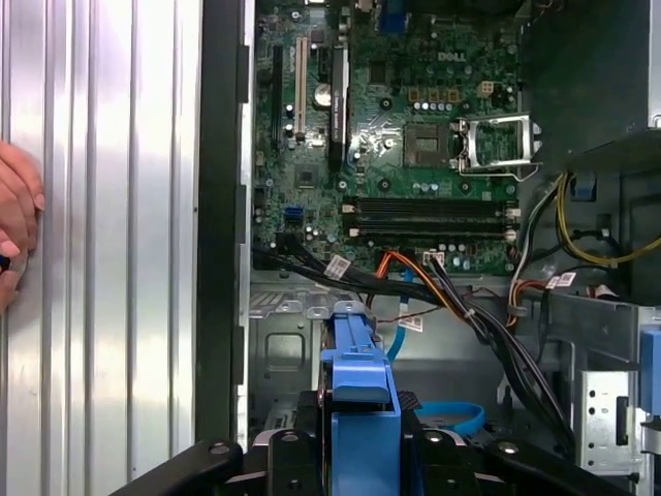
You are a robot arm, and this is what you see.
[request] Give the depth of the bracket at 363,382 relative to the camera.
[reply] 12.8 centimetres
[request] I'm trying to tell which is farther from the camera, the spot at pixel 196,417 or the spot at pixel 526,271.
[reply] the spot at pixel 526,271
[request] Work out how much farther the spot at pixel 70,380 lies from the camera than the spot at pixel 373,302 does.
[reply] 5.5 centimetres
[request] the spot at pixel 155,187 or the spot at pixel 655,336 nearer to camera
[reply] the spot at pixel 655,336
[request] If I'm looking through this camera, how far away is the spot at pixel 526,225?
[reply] 38.5 centimetres
[request] Estimate the distance that separates the spot at pixel 373,302 and the bracket at 363,382.
[reply] 20.3 centimetres
